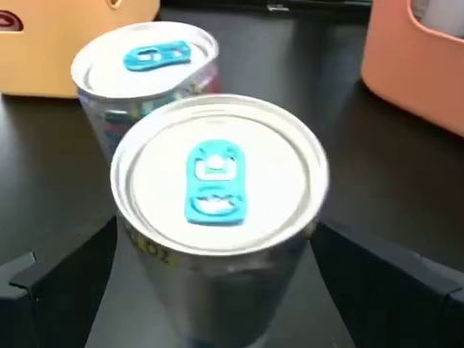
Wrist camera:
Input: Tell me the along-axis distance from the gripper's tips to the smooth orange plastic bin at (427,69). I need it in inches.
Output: 6.0 inches
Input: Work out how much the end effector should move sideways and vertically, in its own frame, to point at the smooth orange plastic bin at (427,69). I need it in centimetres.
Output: 17.1 centimetres to the right, then 5.2 centimetres up
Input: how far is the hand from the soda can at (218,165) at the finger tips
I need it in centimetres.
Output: 3.7 centimetres
